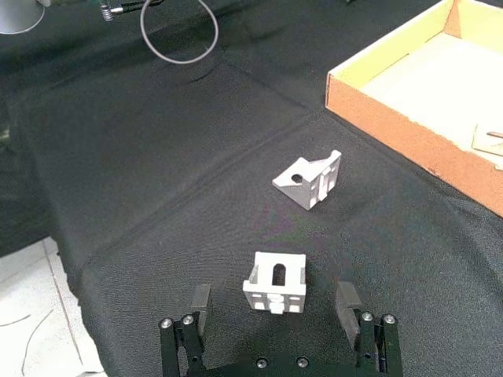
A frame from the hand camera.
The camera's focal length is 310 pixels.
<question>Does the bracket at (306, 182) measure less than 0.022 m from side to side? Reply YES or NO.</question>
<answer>NO</answer>
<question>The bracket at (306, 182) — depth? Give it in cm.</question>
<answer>21.4</answer>
